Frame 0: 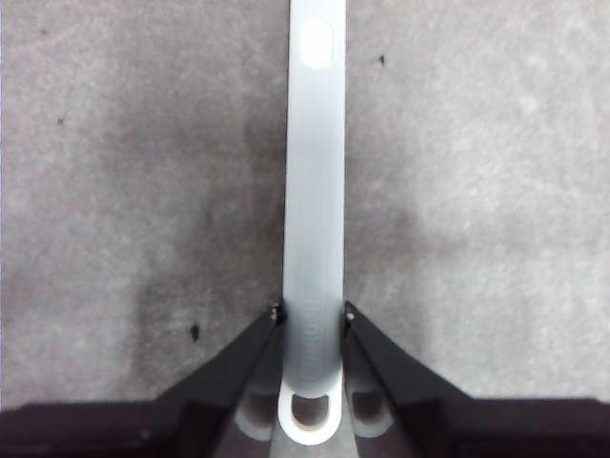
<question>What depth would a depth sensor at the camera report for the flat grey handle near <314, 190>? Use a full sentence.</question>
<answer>The flat grey handle near <314, 190> appears at a camera distance of 12.5 centimeters.</answer>
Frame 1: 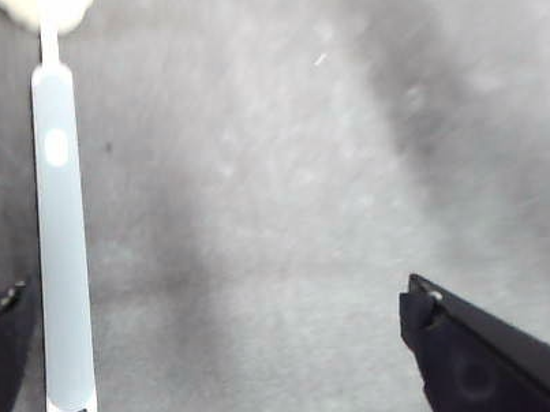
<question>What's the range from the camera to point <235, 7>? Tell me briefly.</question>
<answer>Point <235, 7> lies at roughly 39.0 centimeters from the camera.</answer>
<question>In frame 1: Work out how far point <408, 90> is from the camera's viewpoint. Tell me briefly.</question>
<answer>The depth at point <408, 90> is 43.2 centimeters.</answer>
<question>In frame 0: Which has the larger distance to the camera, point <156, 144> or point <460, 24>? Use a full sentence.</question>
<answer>From the camera's viewpoint, the farther of point <156, 144> and point <460, 24> is point <460, 24>.</answer>
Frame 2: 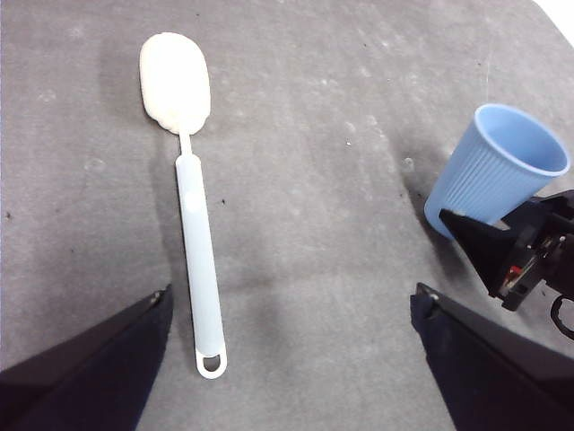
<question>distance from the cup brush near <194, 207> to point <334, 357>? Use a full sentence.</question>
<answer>Point <334, 357> lies at a distance from the cup brush near <194, 207> of about 15.1 centimeters.</answer>
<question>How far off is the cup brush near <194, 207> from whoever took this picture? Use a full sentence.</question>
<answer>The distance between the lens and the cup brush near <194, 207> is 29.7 centimeters.</answer>
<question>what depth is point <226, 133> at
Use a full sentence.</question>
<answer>Seen from the camera, point <226, 133> lies at a depth of 37.5 centimeters.</answer>
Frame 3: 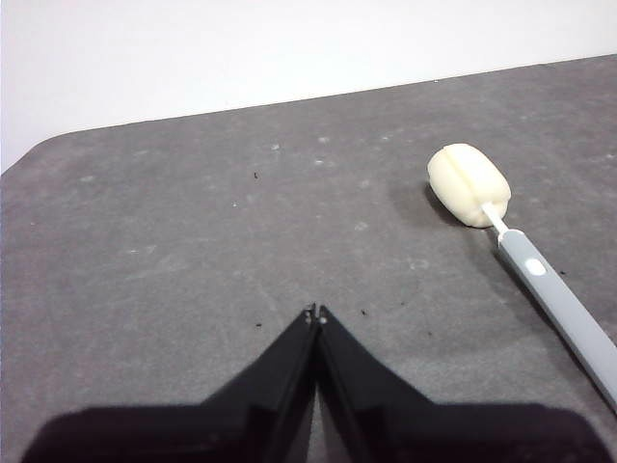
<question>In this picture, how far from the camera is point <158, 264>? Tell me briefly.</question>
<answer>The image puts point <158, 264> at a depth of 37.1 centimeters.</answer>
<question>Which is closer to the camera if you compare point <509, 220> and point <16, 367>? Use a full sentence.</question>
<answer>In this photo, of point <509, 220> and point <16, 367>, the one closer to the camera is point <16, 367>.</answer>
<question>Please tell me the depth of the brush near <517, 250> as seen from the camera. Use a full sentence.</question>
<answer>The estimated depth of the brush near <517, 250> from the camera is 30.6 centimeters.</answer>
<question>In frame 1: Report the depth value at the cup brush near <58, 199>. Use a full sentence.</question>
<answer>The distance from the camera to the cup brush near <58, 199> is 25.8 centimeters.</answer>
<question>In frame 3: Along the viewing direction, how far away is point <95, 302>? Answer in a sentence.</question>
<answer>The distance between the camera and point <95, 302> comes out to 33.6 centimeters.</answer>
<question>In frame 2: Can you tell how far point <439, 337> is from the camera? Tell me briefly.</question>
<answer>In camera coordinates, point <439, 337> has a depth of 11.3 centimeters.</answer>
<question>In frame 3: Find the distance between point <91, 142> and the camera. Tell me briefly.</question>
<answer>The distance between the lens and point <91, 142> is 65.7 centimeters.</answer>
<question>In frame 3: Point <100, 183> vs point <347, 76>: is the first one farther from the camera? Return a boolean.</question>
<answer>false</answer>
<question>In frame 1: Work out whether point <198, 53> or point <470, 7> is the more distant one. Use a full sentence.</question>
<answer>Between point <470, 7> and point <198, 53>, the one that lies farther from the camera is point <470, 7>.</answer>
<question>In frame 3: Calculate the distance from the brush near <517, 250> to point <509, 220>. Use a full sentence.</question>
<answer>The distance of the brush near <517, 250> from point <509, 220> is about 7.7 centimeters.</answer>
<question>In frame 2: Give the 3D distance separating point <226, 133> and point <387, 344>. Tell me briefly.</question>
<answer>From point <226, 133> to point <387, 344> it is 23.0 centimeters.</answer>
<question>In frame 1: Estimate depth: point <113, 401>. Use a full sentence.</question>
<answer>The estimated depth of point <113, 401> from the camera is 25.4 centimeters.</answer>
